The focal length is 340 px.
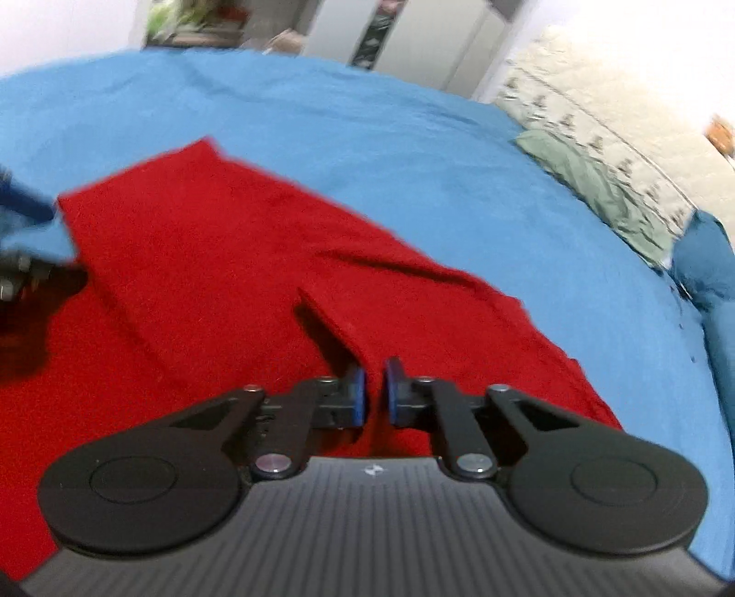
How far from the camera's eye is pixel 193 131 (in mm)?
295

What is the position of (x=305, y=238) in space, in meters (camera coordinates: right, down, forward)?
(-0.044, -0.035, 0.219)

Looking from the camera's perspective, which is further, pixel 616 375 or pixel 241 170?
pixel 616 375

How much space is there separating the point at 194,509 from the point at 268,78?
619mm

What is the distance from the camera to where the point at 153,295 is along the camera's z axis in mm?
145

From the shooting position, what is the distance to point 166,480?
47 mm

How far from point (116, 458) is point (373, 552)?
0.053m

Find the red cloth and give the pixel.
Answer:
(340, 340)

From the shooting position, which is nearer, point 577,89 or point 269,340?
point 269,340

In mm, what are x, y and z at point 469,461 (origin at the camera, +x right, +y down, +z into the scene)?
(19, 33, 58)

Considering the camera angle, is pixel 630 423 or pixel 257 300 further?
pixel 630 423

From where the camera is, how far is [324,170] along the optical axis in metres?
0.346

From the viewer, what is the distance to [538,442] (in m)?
0.062

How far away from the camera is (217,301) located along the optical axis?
0.162 m

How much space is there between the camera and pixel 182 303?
0.496ft

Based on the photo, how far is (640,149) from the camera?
3.149 ft

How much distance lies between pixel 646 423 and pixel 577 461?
15.87 inches

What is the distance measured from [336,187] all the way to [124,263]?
0.738ft
